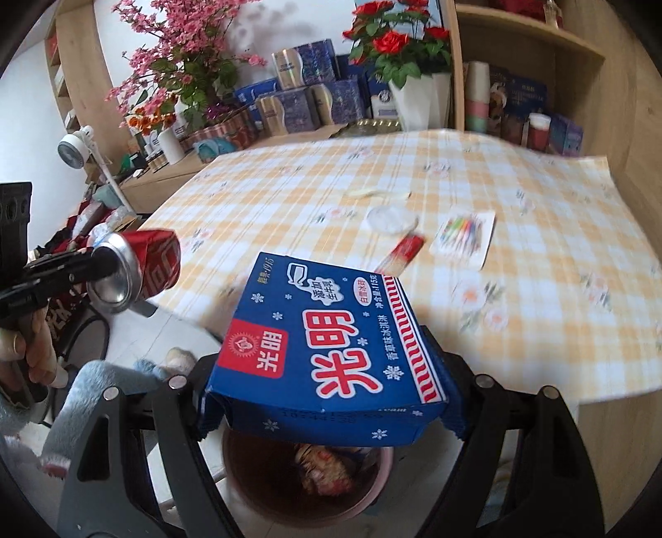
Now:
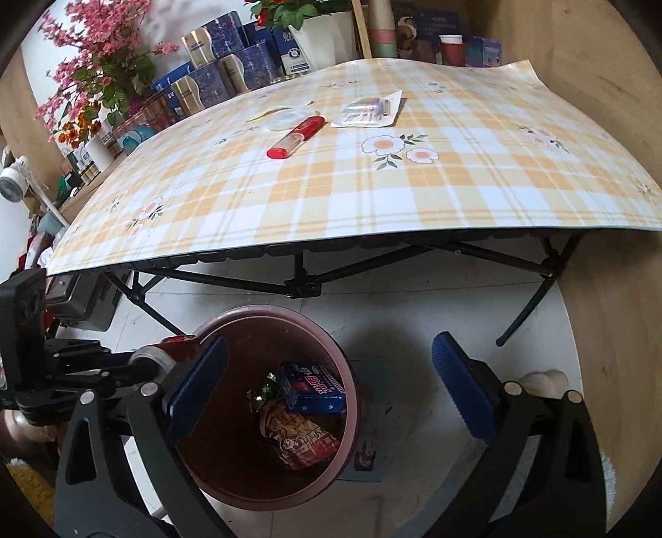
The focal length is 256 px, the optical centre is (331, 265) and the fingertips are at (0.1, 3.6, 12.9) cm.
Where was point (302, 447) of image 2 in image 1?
[323, 479]
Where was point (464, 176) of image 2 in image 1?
[519, 349]
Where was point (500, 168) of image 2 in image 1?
[549, 342]
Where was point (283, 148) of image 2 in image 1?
[390, 276]
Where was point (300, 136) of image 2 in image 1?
[404, 260]
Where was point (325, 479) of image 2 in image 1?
[341, 518]
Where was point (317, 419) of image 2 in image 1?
[345, 461]
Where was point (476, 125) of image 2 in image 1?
[547, 275]
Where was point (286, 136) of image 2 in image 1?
[391, 255]
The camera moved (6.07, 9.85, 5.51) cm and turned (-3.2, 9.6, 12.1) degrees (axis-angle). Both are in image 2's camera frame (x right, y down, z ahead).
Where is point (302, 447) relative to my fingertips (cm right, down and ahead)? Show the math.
Same point in image 1: (323, 479)
Lens distortion: too large to triangulate
Depth ≈ 27.3 cm
Right of the camera ≈ -3.9 cm
Down from the camera ≈ 24.0 cm
From the fingertips = (right, down, depth) - fingertips = (-3.9, 24.0, 27.3) - (0.1, 3.6, 12.9) = (-4.0, 20.4, 14.4) cm
Between the fingers? no
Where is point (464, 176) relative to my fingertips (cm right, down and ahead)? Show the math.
Same point in image 1: (519, 349)
Lens distortion: too large to triangulate
Depth ≈ 16.1 cm
Right of the camera ≈ 9.8 cm
Down from the camera ≈ -6.5 cm
From the fingertips = (right, down, depth) - fingertips = (9.8, -6.5, 16.1) - (0.1, 3.6, 12.9) = (9.7, -10.1, 3.2) cm
Between the fingers? no
